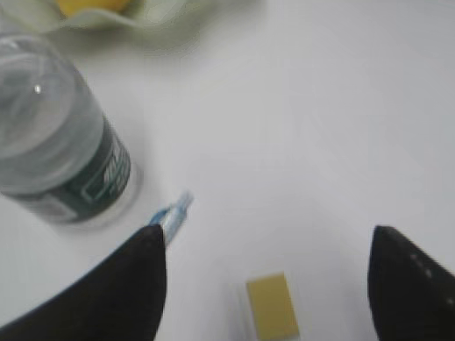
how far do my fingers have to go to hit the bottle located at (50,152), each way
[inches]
3.2 to the left, 0.3 up, 2.1 forward
